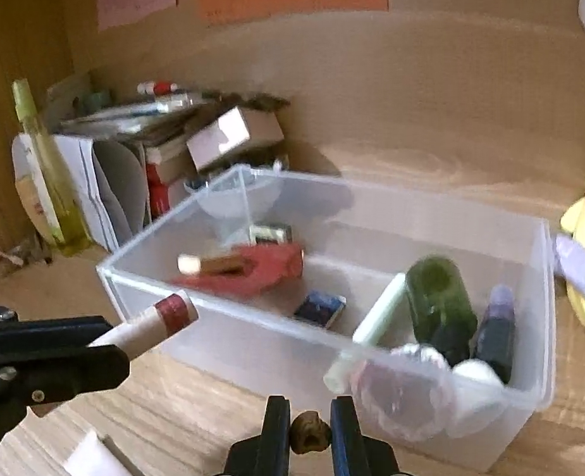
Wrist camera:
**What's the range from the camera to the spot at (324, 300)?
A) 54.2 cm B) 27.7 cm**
B

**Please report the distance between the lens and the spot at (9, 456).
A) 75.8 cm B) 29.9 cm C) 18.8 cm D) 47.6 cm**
C

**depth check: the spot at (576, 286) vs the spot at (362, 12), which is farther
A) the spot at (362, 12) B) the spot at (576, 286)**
A

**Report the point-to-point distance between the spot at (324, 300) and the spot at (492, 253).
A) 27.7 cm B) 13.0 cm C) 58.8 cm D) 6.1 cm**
B

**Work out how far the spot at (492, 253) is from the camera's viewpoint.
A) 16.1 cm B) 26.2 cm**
B

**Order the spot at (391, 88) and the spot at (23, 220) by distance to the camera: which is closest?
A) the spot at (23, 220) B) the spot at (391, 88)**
B

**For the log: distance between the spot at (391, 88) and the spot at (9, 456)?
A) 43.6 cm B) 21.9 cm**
A

